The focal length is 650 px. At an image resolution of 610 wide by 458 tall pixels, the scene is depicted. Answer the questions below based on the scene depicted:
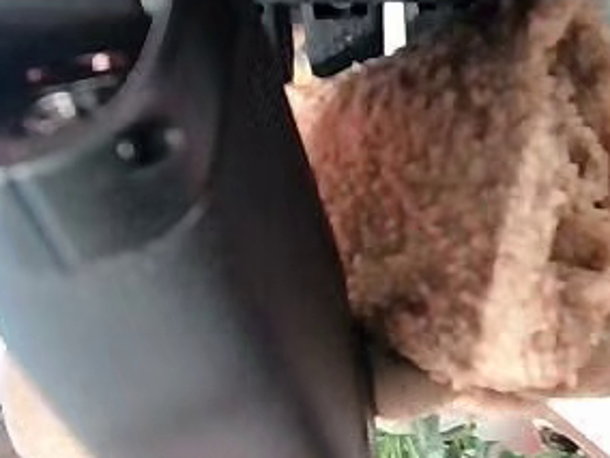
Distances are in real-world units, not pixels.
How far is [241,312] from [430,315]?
31 millimetres

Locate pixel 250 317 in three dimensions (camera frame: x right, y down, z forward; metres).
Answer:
(-0.006, 0.009, 0.069)

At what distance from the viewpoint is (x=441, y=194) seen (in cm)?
8.7

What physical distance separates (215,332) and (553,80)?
5.1cm

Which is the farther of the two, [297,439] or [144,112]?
[297,439]

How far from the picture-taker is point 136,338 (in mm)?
67

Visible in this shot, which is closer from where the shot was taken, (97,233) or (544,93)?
(97,233)

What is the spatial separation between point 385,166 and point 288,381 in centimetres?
3.4

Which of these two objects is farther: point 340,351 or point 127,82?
point 340,351

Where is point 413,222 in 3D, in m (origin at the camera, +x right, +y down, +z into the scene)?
(0.015, -0.001, 0.090)

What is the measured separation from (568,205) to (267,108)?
43 millimetres

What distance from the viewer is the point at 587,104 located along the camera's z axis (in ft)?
0.272

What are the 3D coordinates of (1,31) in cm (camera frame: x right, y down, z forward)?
(-2.6, -1.7, 5.9)

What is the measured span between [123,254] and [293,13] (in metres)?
0.058

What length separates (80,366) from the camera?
7.0cm

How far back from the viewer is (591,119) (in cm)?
8.4

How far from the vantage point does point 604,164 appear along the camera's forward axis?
0.277ft

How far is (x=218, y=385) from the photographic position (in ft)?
0.239

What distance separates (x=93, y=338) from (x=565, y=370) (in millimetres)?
61

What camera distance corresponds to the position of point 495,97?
0.081 metres

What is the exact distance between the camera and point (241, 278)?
2.63 inches
